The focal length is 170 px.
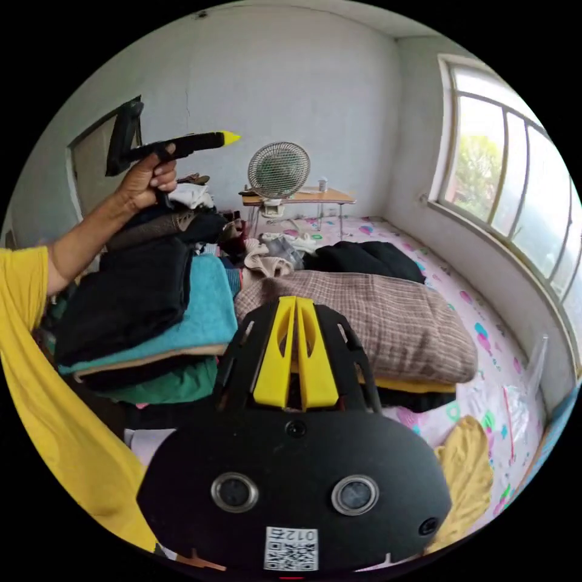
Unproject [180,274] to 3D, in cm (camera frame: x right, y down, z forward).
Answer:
(-16.2, -3.1, 21.7)

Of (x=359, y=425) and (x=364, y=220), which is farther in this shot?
(x=364, y=220)

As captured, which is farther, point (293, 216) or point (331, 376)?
point (293, 216)

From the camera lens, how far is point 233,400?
56 mm

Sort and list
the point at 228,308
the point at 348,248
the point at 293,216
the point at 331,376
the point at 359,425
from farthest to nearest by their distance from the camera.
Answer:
the point at 293,216 > the point at 348,248 > the point at 228,308 > the point at 331,376 > the point at 359,425

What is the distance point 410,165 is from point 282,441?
253.5 cm

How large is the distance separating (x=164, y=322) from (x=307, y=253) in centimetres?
104.7

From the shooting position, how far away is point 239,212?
1661 mm

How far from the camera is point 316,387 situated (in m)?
0.063

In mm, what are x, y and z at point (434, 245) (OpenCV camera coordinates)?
(1705, -600, 1533)

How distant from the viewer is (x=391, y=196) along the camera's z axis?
73.31 inches

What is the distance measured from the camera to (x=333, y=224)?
5.975 ft

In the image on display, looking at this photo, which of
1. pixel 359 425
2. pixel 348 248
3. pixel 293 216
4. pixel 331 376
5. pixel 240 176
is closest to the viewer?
pixel 359 425

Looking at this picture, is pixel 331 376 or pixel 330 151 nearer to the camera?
pixel 331 376

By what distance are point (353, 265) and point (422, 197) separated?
164.2 centimetres

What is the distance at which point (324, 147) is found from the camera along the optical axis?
1335 mm

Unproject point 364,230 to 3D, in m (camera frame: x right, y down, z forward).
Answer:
(0.843, -0.756, 1.766)

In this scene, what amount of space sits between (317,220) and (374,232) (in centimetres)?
68.3

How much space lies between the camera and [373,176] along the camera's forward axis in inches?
66.68

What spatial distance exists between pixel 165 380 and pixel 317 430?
1.245 ft

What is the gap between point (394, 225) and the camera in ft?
6.620

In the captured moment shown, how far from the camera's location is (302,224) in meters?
1.797

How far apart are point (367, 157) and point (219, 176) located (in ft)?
5.502
